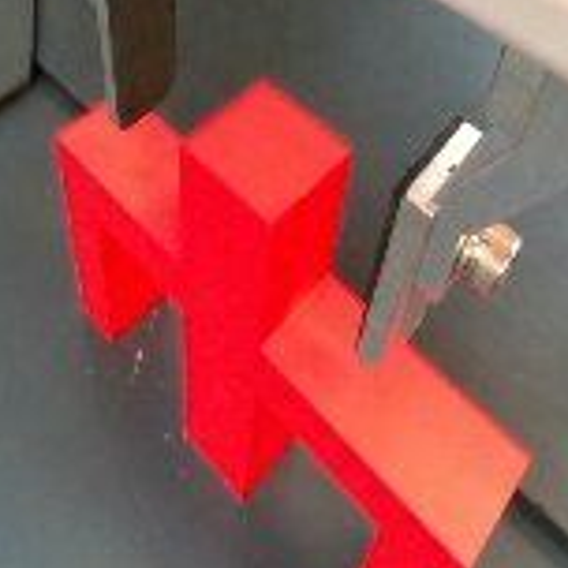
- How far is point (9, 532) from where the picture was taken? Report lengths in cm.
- 18.7 centimeters
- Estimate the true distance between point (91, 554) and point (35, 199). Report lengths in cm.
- 13.9 centimeters
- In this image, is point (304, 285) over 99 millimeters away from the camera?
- Yes
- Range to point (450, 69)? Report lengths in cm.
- 23.0 centimeters
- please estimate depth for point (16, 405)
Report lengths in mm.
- 212 millimeters
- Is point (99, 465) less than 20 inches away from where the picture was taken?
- Yes
